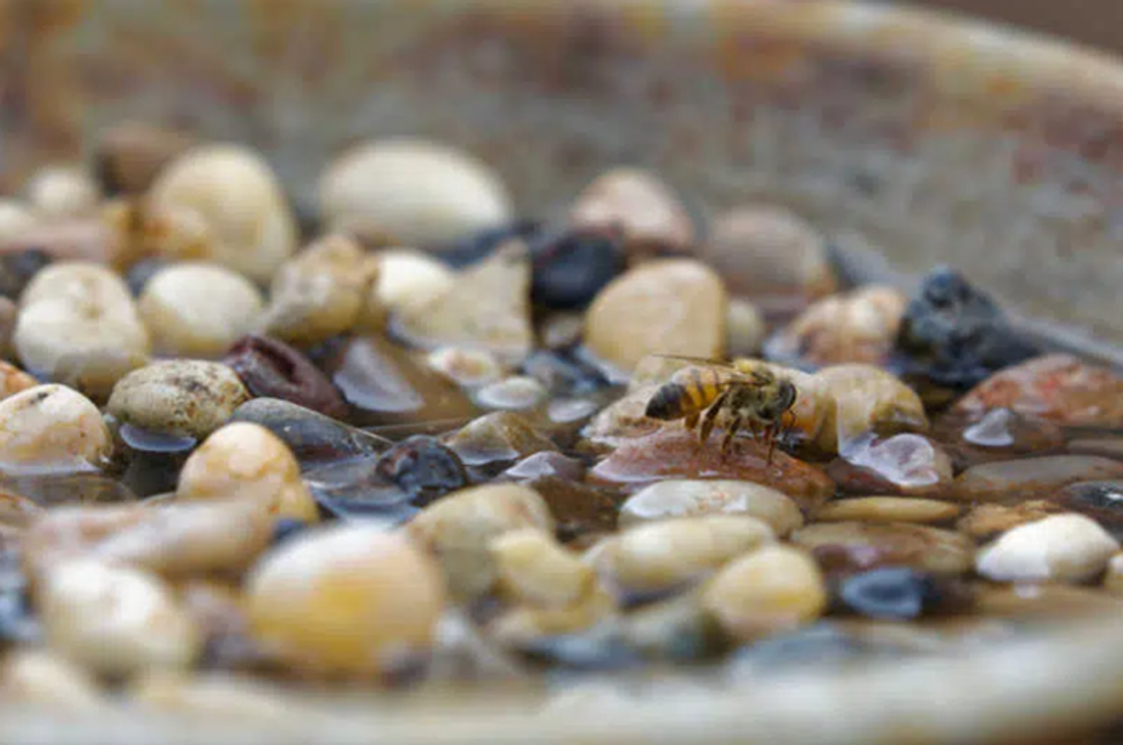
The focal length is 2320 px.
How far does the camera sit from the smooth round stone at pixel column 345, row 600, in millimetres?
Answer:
Maybe 170mm.
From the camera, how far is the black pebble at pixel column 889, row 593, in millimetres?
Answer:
Roughly 191mm.
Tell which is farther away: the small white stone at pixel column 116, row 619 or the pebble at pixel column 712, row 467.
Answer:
The pebble is further.
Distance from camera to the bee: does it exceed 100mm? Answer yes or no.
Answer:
Yes.
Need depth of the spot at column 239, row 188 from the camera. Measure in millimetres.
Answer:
Somewhere near 290mm.
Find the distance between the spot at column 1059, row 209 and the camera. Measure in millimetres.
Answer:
That's 263mm.
